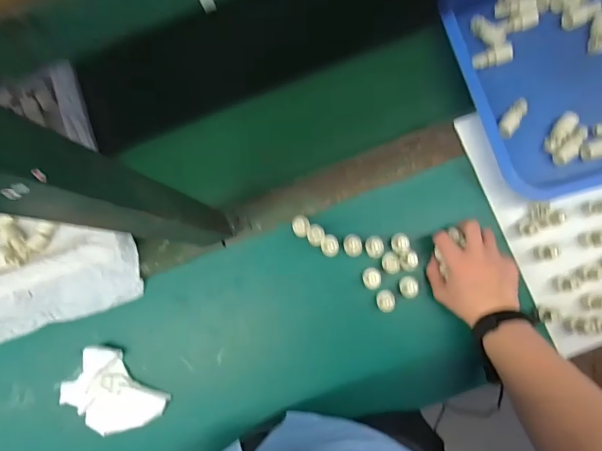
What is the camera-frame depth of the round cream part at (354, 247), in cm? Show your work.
Edges: (352, 234), (352, 257)
Real size across the view ~ 3.2 cm
Size in pixels = 257 - 234 = 23 px
Focal length ~ 420 px
Depth = focal length * real size / size in pixels = 420 * 3.2 / 23 = 58.4 cm
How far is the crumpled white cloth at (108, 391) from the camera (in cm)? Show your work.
Edges: (83, 349), (163, 413)
Real size across the view ~ 14.2 cm
Size in pixels = sqrt((163 - 83)**2 + (413 - 349)**2) = 102 px
Depth = focal length * real size / size in pixels = 420 * 14.2 / 102 = 58.5 cm
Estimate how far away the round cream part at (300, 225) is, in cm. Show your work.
Edges: (300, 215), (300, 238)
Real size across the view ~ 3.2 cm
Size in pixels = 238 - 215 = 23 px
Depth = focal length * real size / size in pixels = 420 * 3.2 / 23 = 58.4 cm
